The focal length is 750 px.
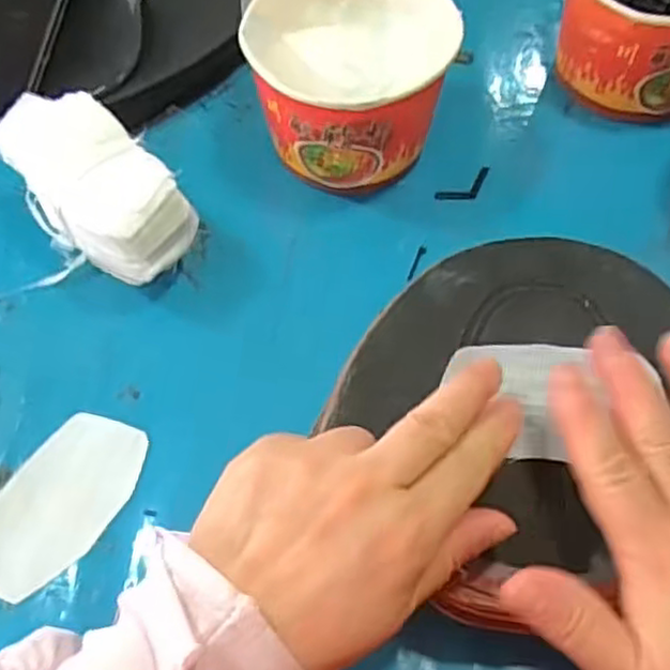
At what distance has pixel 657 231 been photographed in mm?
451

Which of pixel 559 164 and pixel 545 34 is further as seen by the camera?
pixel 545 34

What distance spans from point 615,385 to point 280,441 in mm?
129

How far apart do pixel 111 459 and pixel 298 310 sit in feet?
0.422

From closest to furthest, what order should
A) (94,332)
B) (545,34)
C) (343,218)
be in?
(94,332), (343,218), (545,34)

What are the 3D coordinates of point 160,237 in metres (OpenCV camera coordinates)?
(-0.090, -0.050, 0.392)

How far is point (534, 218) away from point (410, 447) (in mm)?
235

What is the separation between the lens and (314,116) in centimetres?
40.6

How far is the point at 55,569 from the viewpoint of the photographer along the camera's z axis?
35.6 cm

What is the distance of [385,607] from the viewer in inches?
9.99

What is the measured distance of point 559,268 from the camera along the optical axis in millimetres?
359

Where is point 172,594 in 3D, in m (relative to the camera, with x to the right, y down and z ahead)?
(-0.054, 0.086, 0.248)

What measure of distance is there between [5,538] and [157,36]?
1.074 feet

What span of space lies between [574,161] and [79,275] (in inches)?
12.17

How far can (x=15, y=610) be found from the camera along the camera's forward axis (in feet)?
1.131

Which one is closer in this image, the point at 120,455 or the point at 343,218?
the point at 120,455

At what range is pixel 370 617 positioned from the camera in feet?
0.826

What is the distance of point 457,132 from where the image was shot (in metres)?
0.488

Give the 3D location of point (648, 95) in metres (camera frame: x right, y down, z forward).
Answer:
(0.195, -0.149, 0.472)

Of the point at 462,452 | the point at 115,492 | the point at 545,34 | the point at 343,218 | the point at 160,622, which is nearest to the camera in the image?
the point at 160,622

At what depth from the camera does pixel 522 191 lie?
1.528ft

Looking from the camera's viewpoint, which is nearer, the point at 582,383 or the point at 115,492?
the point at 582,383

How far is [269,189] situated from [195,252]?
0.216 ft
